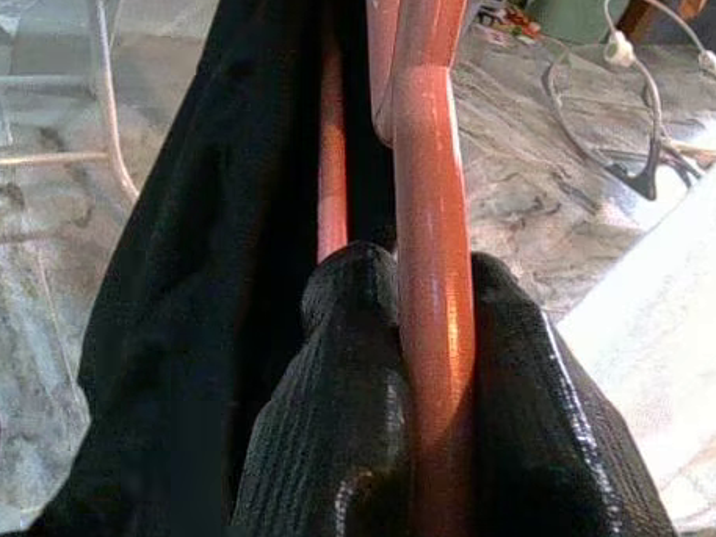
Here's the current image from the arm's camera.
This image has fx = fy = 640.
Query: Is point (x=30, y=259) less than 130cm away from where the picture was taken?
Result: yes
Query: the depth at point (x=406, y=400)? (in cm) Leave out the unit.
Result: 6.3
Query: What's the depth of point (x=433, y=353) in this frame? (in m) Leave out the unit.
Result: 0.067
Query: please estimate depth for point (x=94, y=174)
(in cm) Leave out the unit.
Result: 121.2
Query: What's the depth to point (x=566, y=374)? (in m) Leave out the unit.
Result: 0.062
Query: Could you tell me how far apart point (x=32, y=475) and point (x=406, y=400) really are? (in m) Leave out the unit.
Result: 0.888
